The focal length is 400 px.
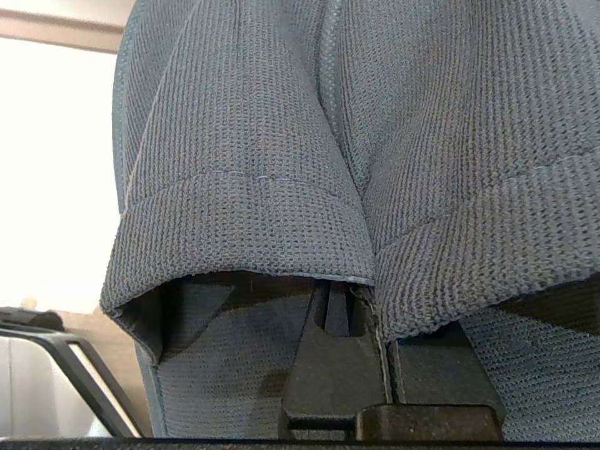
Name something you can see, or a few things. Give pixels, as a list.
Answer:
- slippers (369, 157)

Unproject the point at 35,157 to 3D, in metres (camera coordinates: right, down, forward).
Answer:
(-0.391, -0.101, 0.626)

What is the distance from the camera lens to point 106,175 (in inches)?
24.80

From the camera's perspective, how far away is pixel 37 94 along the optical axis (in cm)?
64.4

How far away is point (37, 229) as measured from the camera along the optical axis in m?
0.607

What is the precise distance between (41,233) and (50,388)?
1.098 feet

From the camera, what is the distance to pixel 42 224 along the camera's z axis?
23.95 inches

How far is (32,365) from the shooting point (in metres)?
0.344

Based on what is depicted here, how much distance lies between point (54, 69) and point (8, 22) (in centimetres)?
7.6

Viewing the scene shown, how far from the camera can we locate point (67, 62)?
2.154 feet

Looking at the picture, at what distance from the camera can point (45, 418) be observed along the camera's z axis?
0.341m

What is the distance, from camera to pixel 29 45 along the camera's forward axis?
658 mm

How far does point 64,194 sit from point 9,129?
0.130m

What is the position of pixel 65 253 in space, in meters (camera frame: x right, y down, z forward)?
(-0.335, 0.041, 0.602)

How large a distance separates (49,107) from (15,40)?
4.90 inches
